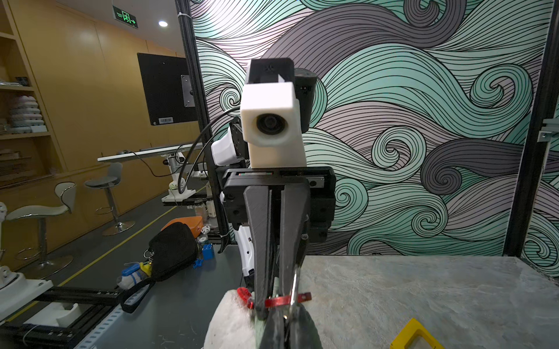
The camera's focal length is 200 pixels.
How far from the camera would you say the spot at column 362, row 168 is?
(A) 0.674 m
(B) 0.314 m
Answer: A
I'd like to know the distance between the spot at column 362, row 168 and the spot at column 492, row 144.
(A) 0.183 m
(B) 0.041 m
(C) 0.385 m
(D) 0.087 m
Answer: C
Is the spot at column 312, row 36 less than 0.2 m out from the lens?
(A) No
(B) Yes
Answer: A
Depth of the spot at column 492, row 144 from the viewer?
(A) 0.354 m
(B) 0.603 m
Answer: B
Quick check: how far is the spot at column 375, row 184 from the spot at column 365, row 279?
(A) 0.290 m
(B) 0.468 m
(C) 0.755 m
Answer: A
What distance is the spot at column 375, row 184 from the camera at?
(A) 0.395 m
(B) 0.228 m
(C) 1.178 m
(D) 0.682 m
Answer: D
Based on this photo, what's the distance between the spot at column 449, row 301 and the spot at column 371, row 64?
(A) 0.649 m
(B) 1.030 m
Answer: A
